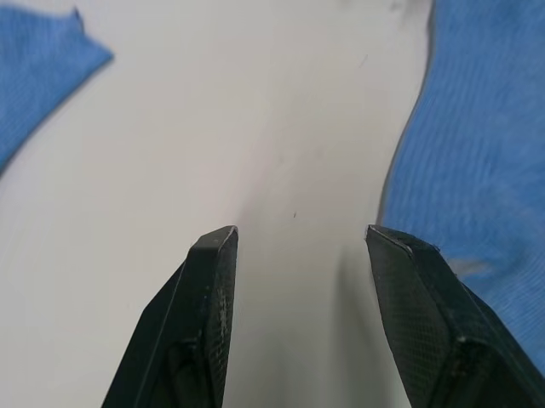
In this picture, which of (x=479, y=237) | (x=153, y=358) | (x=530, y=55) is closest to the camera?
(x=153, y=358)

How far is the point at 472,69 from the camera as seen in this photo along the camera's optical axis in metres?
0.176

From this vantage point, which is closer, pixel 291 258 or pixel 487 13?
pixel 291 258

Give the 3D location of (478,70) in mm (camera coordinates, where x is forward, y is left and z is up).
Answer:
(175, -106, 68)

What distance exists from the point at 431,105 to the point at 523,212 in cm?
6.6

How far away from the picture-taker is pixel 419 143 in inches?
6.05

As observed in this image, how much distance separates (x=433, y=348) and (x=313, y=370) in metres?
0.063

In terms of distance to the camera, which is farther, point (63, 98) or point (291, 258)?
point (63, 98)

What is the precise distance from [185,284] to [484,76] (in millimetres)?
182

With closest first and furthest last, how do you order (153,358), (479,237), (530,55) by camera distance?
(153,358) < (479,237) < (530,55)

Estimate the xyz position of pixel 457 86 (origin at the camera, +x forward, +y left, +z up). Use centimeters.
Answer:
(17.0, -9.3, 5.8)

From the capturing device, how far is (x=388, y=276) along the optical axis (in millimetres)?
83

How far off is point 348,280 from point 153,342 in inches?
3.53

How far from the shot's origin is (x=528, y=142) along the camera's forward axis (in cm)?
14.4

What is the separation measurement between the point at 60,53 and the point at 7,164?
0.277 feet

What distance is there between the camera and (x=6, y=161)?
0.602ft

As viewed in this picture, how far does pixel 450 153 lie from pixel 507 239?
0.145ft

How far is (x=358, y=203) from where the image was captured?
149 millimetres

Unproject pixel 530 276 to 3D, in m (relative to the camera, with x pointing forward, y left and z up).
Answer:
(0.115, -0.088, -0.027)

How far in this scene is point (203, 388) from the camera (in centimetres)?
6.2

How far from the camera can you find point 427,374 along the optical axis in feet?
0.211

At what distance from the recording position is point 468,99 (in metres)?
0.165
